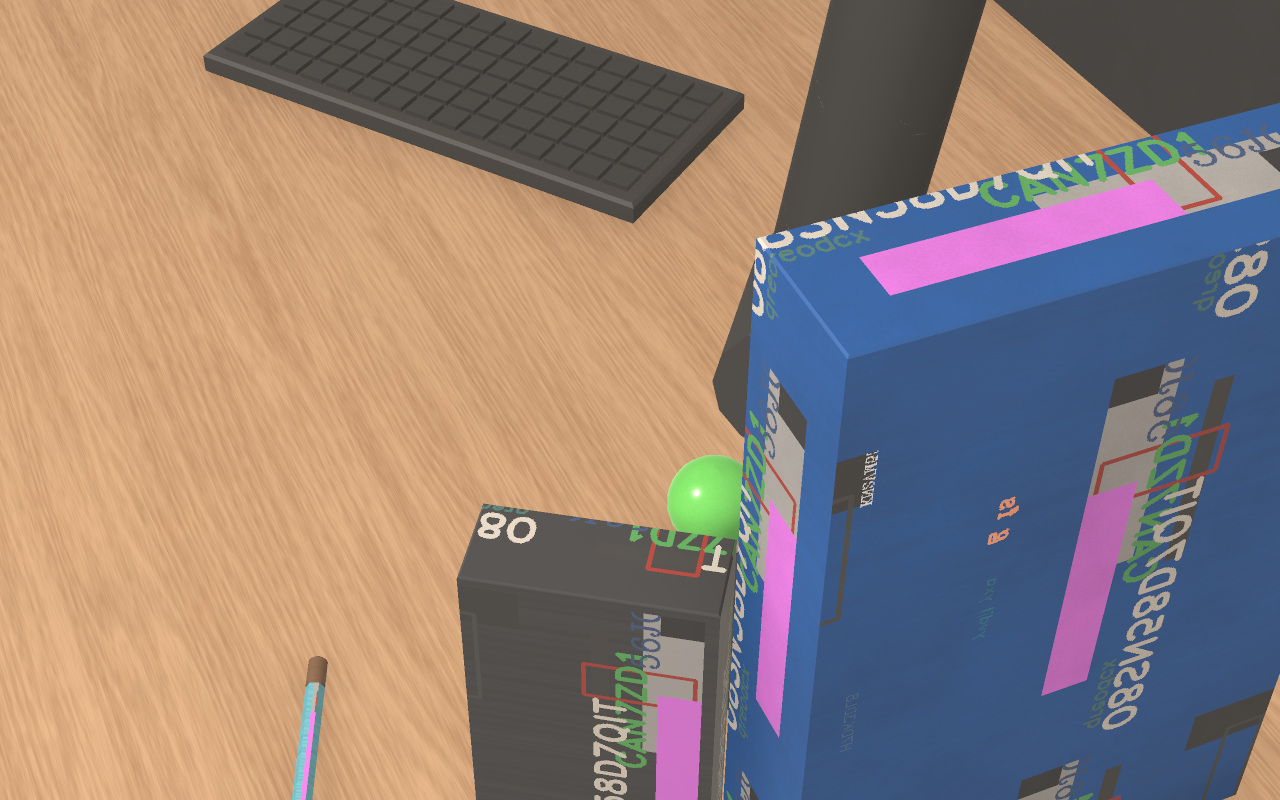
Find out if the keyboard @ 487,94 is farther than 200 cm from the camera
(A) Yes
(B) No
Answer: B
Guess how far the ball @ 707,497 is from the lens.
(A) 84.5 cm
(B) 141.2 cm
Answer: A
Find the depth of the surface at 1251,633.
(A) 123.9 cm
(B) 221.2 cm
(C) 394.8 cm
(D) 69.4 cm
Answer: D
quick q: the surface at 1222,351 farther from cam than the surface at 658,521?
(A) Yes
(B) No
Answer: B
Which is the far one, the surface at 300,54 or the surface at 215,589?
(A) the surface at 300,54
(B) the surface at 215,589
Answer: A
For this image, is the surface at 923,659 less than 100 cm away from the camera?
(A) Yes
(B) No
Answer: A
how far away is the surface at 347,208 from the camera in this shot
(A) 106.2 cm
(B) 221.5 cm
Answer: A
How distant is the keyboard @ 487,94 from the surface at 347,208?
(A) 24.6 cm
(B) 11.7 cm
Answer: B
